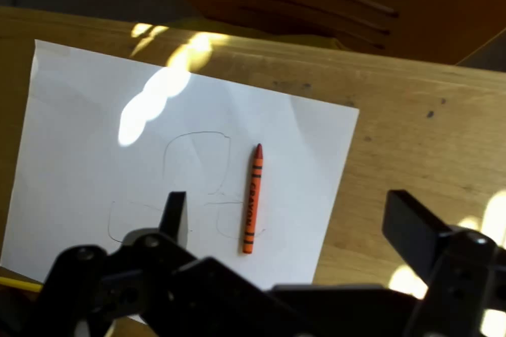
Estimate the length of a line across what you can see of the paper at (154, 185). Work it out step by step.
True size ≈ 27.9 cm
Edge pixels: (18, 156), (328, 222)
Size in the image = √((328 - 18)² + (222 - 156)²) = 317 px
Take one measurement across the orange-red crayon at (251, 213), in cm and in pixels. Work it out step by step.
True size ≈ 8.6 cm
Edge pixels: (246, 253), (260, 143)
Size in the image = √((260 - 246)² + (253 - 143)²) = 111 px
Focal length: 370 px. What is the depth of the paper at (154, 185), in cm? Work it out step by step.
Distance = focal length × true size / size in the image = 370 × 27.9 / 317 = 32.6 cm
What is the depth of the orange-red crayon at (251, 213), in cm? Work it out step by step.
Distance = focal length × true size / size in the image = 370 × 8.6 / 111 = 28.7 cm
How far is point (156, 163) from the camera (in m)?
0.31
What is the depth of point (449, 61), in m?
0.44
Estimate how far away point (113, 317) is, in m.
0.11
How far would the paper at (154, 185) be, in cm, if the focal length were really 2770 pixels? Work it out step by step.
Distance = focal length × true size / size in the image = 2770 × 27.9 / 317 = 243.8 cm
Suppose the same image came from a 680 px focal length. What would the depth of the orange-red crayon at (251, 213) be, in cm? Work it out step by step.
Distance = focal length × true size / size in the image = 680 × 8.6 / 111 = 52.7 cm
